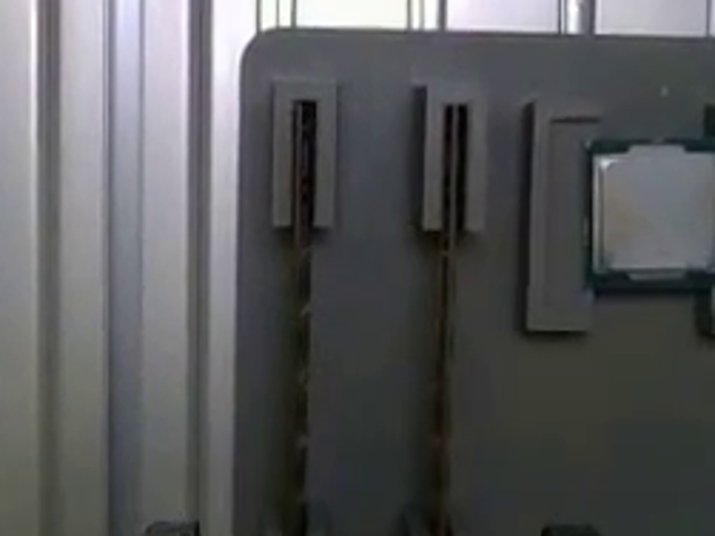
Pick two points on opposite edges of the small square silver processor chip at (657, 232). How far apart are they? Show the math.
Real size ≈ 3.5 cm
Opposite edges: (655, 145), (659, 287)
Size in pixels = √((659 - 655)² + (287 - 145)²) = 142 px
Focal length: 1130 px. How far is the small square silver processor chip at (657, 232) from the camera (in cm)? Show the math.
Depth = focal length × real size / size in pixels = 1130 × 3.5 / 142 = 27.9 cm
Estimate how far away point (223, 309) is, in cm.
29.6
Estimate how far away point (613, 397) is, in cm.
29.1
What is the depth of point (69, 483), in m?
0.299
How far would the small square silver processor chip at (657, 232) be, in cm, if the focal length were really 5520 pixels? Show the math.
Depth = focal length × real size / size in pixels = 5520 × 3.5 / 142 = 136.1 cm
